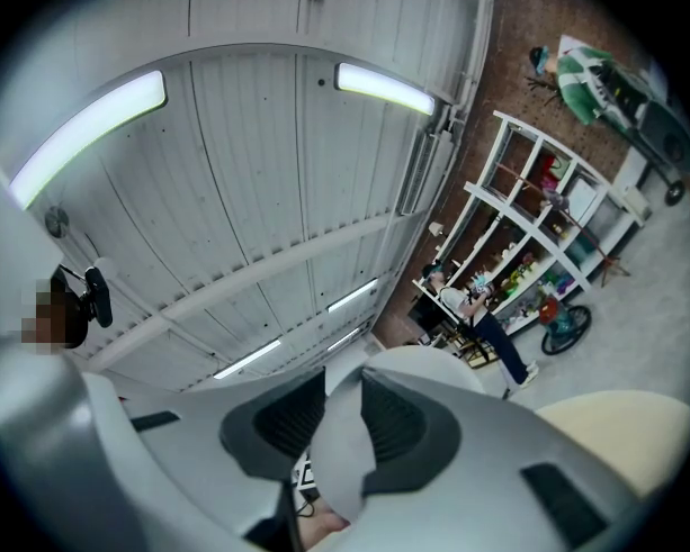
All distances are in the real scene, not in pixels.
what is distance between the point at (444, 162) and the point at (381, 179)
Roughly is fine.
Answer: about 112 centimetres
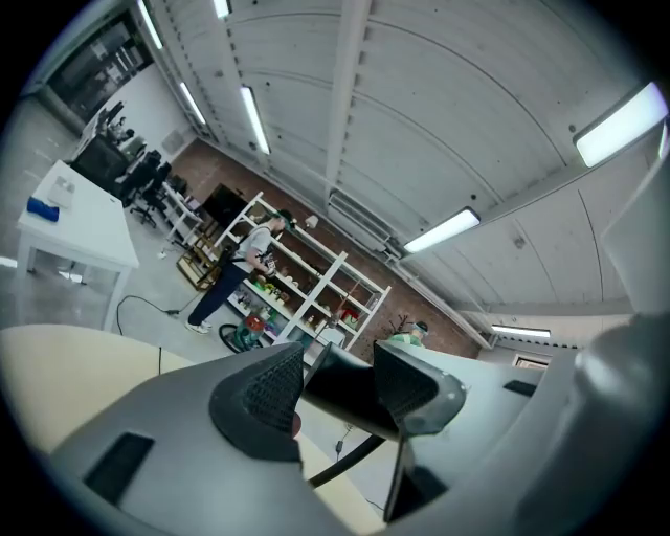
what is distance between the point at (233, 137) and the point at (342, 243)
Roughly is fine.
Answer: about 383 centimetres
